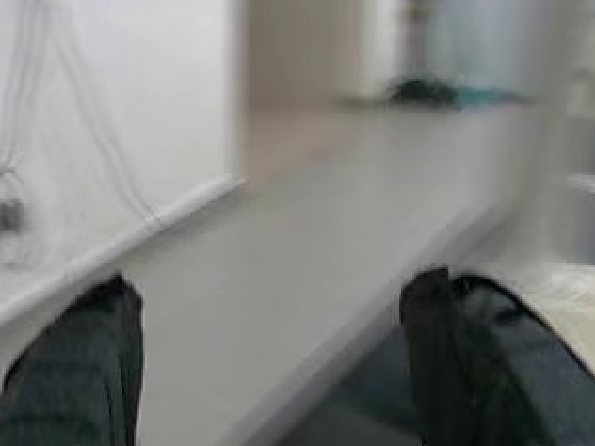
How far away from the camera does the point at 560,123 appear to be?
31.9 cm

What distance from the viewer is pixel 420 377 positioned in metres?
0.095

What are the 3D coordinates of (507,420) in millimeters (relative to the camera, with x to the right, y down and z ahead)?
(19, 18, 73)

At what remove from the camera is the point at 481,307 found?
8.9 cm

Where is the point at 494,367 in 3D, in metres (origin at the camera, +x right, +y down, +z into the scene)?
(0.019, 0.014, 0.078)

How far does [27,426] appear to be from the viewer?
66 mm

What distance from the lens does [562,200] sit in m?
0.331

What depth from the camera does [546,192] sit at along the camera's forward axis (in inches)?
13.00

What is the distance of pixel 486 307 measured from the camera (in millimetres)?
89

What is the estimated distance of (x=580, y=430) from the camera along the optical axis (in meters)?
0.070

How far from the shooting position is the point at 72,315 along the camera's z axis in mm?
87

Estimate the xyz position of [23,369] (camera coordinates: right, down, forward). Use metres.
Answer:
(-0.029, 0.015, 0.076)
